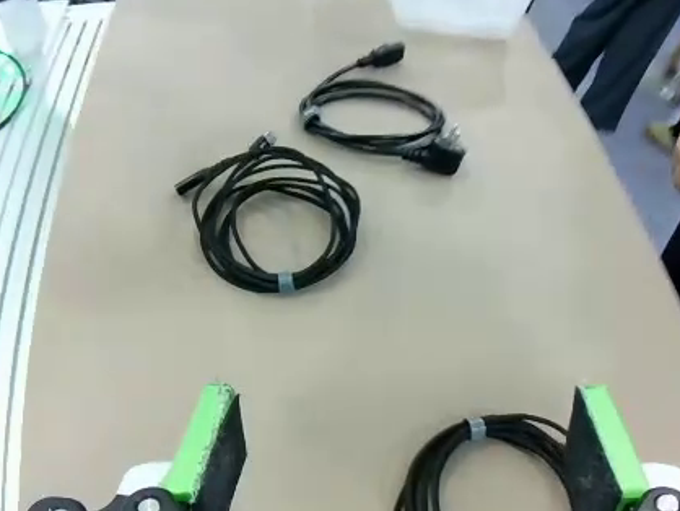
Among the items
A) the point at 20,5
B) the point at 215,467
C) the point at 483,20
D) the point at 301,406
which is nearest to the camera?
the point at 215,467

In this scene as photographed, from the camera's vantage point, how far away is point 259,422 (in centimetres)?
41.4

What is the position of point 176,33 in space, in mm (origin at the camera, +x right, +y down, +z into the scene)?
(-206, -274, 683)

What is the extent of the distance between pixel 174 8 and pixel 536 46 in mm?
498

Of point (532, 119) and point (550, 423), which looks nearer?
point (550, 423)

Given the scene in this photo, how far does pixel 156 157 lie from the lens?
55.7cm

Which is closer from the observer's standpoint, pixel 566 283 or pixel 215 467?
pixel 215 467

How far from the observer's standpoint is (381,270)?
507 mm

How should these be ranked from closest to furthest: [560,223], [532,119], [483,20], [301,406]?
1. [301,406]
2. [560,223]
3. [532,119]
4. [483,20]

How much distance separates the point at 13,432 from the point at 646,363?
0.612 meters

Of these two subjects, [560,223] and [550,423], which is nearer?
[550,423]

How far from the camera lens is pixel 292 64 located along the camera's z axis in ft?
2.190

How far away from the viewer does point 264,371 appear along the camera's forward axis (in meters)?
0.439

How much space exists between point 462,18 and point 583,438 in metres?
0.701

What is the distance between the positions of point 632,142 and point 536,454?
208.2 centimetres

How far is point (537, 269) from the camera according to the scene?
0.529 m

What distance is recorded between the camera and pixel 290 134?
0.595m

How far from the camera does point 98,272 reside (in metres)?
0.472

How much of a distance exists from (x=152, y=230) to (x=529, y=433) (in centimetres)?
35.6

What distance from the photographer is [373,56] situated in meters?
0.666

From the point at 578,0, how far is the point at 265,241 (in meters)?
2.811

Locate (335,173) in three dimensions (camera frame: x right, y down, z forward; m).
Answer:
(-0.004, -0.072, 0.516)

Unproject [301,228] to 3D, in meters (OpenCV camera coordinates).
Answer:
(-0.034, -0.024, 0.525)
